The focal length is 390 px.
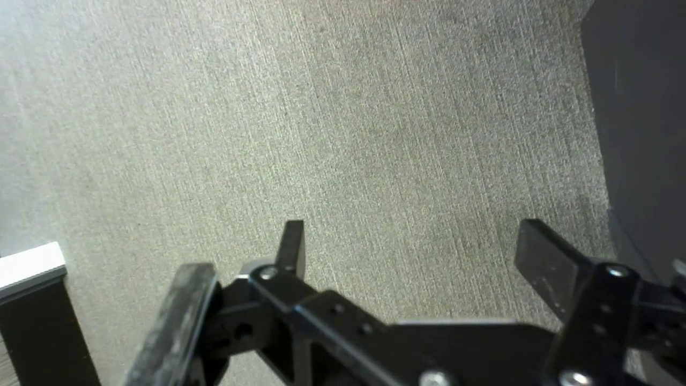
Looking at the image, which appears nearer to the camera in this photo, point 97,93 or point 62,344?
point 97,93

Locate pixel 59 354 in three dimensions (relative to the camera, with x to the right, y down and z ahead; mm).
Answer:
(-1129, 642, 1568)

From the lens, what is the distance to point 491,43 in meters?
0.785

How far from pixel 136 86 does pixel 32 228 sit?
925 millimetres

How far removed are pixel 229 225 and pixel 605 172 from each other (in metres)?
0.957

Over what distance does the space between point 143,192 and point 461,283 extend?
3.435 feet

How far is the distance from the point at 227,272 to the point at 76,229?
734 millimetres

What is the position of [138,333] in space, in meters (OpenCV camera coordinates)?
(-0.777, 0.530, 1.495)

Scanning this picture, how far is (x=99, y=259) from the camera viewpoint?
1499 mm

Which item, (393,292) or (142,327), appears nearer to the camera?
(393,292)

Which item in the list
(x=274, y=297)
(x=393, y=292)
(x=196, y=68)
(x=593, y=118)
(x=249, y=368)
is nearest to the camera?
(x=274, y=297)

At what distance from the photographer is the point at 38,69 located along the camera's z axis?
1414mm

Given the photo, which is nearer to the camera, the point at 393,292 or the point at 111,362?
the point at 393,292

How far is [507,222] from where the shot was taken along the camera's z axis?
2.761ft

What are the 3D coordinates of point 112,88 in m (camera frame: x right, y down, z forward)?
(-0.746, -0.341, 1.277)

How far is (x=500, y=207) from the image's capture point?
84.2cm

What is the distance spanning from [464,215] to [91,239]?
1.381 m

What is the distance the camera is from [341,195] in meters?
1.008

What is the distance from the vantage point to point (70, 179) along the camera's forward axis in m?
1.481

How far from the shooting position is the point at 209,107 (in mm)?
1129

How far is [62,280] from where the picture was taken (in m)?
1.618

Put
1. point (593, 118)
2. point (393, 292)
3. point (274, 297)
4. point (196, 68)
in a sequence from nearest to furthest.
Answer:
point (274, 297)
point (593, 118)
point (393, 292)
point (196, 68)

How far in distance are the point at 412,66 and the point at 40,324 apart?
168.6 cm
